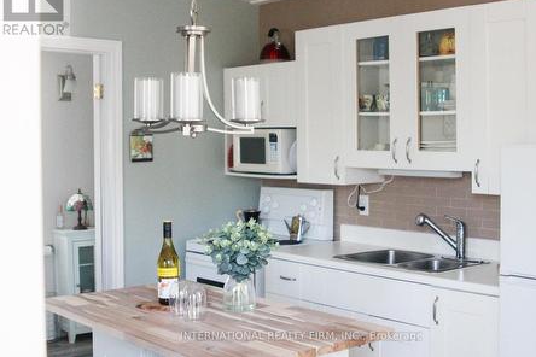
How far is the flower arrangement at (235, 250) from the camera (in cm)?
325.8
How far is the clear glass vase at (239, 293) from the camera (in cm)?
331.8
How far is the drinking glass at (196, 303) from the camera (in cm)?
323.4
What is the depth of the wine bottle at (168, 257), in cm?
341.8
